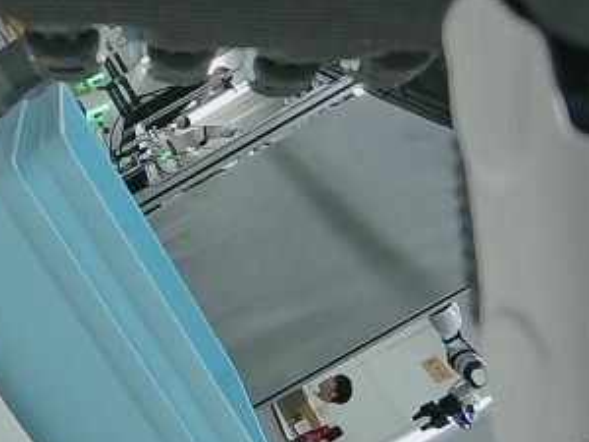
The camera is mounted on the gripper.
> Could you estimate how far the surface at column 478, row 116 is from the camera, in millimeters? Roughly is fine. Tell me briefly.
I'd estimate 83 mm.
> Which one's nearer, the surface at column 12, row 425 or the surface at column 338, row 40? Use a full sentence.
It looks like the surface at column 338, row 40 is nearer.
> What distance is there between the surface at column 478, row 116 and the surface at column 12, row 425, in millimeters? Roughly is fine. Tell me briefly.
~513 mm
> How far from the camera would you say the surface at column 483, row 348 is, in millimeters? Roughly is fine. Tell me briefly.
93 mm, roughly.
> In the actual world, the surface at column 495, row 222 is how far from the surface at column 483, row 348, in millimeters? Roughly is fine. Tell me briefly.
About 14 mm.
